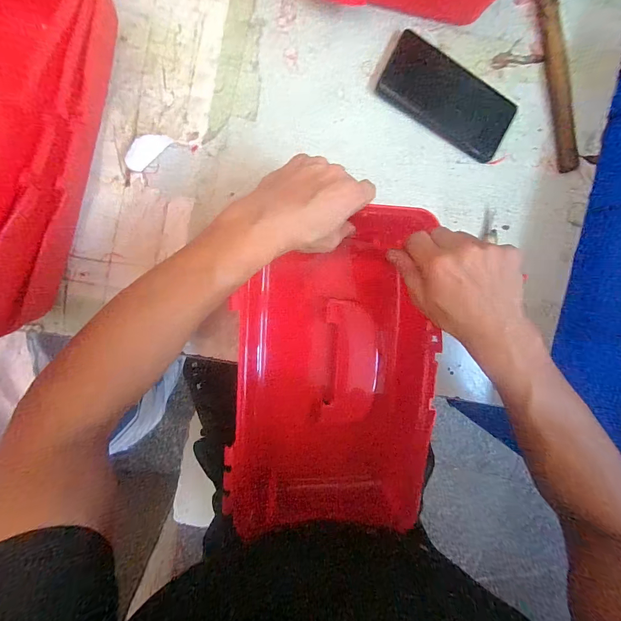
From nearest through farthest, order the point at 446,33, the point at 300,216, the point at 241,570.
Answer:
the point at 300,216 < the point at 241,570 < the point at 446,33

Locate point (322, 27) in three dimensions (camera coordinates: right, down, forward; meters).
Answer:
(0.013, -0.320, 0.371)

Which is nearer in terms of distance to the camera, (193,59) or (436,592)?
(436,592)

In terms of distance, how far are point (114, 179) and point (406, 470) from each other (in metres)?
0.453

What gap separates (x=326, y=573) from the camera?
0.331m

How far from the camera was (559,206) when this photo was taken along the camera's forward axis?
42.9 cm

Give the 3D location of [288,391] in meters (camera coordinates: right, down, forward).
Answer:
(-0.026, 0.097, 0.391)

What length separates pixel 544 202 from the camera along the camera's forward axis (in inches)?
16.90

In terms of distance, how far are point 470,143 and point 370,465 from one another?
1.321 ft

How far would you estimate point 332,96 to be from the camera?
381 millimetres

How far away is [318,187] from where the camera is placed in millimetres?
268

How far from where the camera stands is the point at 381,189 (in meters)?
0.394

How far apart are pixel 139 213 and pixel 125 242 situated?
0.122 ft

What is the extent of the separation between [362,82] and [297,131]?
0.096 meters

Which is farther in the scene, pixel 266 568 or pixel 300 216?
pixel 266 568

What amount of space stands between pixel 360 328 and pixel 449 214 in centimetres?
18.2

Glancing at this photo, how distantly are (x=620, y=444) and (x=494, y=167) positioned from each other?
0.355 meters

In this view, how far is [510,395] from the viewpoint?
285 millimetres

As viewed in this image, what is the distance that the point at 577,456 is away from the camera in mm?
281

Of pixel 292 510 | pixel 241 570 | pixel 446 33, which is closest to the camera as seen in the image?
pixel 241 570

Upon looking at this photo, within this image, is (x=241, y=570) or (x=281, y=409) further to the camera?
(x=281, y=409)

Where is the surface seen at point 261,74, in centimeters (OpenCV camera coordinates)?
(-5.5, -26.5, 36.8)

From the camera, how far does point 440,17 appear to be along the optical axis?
1.230 ft
